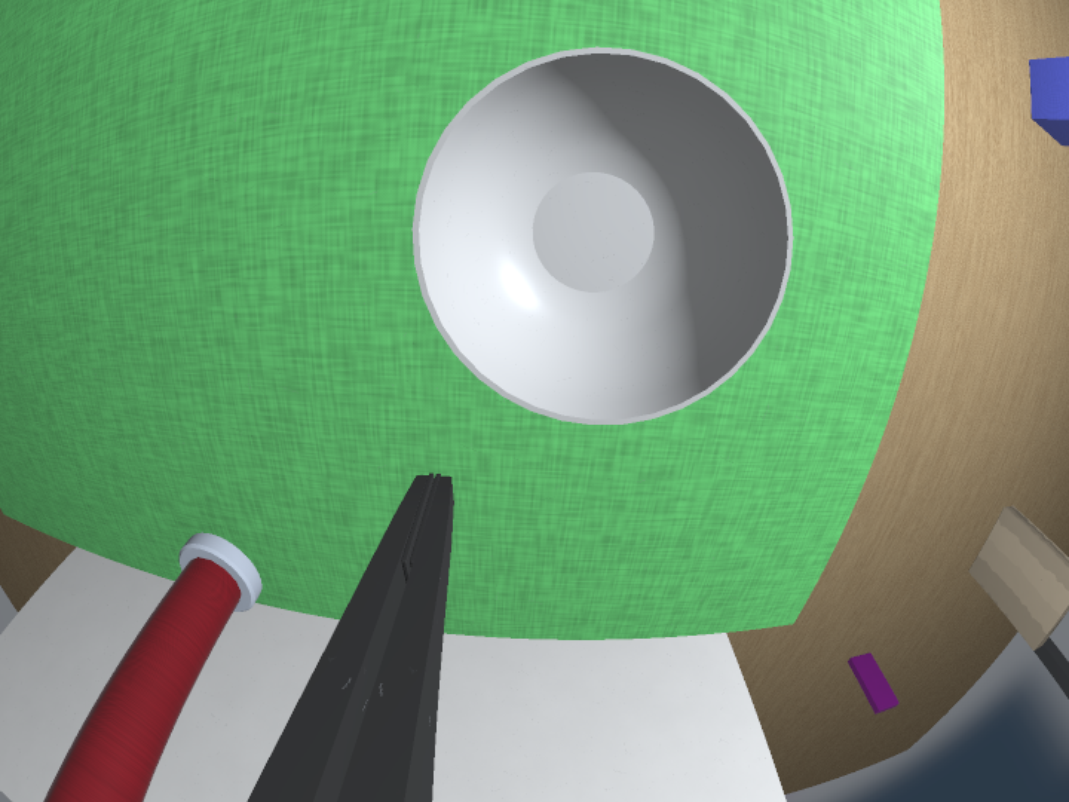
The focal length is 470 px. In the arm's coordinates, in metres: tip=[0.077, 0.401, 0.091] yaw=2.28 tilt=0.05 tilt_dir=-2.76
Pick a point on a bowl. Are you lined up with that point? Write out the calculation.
Bowl: at (602, 236)
Going straight down, the gripper lands at: (482, 339)
Gap right in the picture ≈ 0.069 m
Gap up in the picture ≈ 0.066 m
Picture right, in the arm's axes = (cos(yaw), sin(yaw)) = (cos(2.28), sin(2.28)) = (-0.651, 0.759)
Picture up, in the arm's axes = (-sin(yaw), cos(yaw)) = (-0.759, -0.651)
Move = gap right × picture right + gap up × picture up = 0.069 × (-0.651, 0.759) + 0.066 × (-0.759, -0.651) = (-0.095, 0.009) m
Target = tip + move = (0.077, 0.401) + (-0.095, 0.009) = (-0.018, 0.410) m
Length of the move = √((-0.095)² + 0.009²) = 0.095 m
Lined up (within 0.02 m)? 0.095 ≥ 0.02, so no
